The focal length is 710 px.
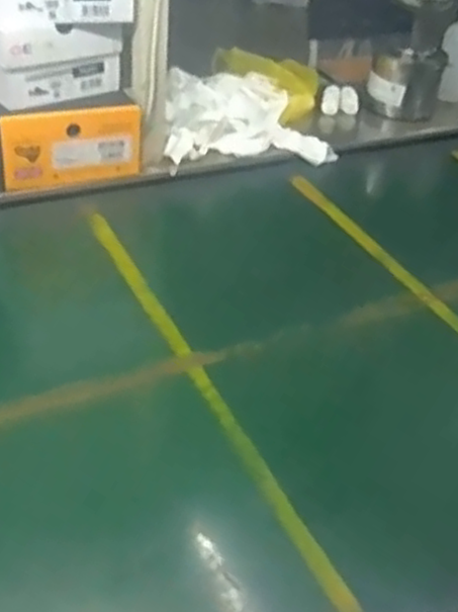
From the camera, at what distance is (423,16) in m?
1.28

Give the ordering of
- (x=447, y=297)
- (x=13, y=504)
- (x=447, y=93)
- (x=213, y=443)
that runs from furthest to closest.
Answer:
(x=447, y=93) → (x=447, y=297) → (x=213, y=443) → (x=13, y=504)

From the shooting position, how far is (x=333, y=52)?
200.9 cm

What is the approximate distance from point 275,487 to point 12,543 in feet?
0.80

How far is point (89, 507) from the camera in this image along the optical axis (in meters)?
0.62

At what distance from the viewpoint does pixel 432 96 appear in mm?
1322

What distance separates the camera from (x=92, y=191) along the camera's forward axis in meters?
1.06

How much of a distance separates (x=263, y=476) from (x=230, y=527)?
0.257 feet

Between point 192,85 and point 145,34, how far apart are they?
0.22 metres

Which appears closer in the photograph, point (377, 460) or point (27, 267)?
point (377, 460)

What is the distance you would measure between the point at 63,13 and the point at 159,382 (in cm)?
52.0

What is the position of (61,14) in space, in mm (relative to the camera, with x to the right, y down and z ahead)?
(-220, -381, 944)

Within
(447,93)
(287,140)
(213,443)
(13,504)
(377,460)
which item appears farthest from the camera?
(447,93)

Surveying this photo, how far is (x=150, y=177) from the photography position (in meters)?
1.10

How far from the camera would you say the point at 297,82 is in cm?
133.2

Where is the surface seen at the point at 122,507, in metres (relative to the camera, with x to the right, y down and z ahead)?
(-0.093, 0.176, 0.619)

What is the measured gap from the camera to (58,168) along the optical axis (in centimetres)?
101.3

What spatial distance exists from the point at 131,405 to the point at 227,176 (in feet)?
1.78

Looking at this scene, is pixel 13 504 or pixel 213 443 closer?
pixel 13 504

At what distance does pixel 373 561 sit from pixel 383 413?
6.41 inches

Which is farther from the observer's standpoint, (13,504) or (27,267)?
(27,267)

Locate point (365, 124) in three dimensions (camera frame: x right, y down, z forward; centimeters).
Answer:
(26.8, -35.4, 139.1)

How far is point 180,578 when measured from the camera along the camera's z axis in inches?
22.58
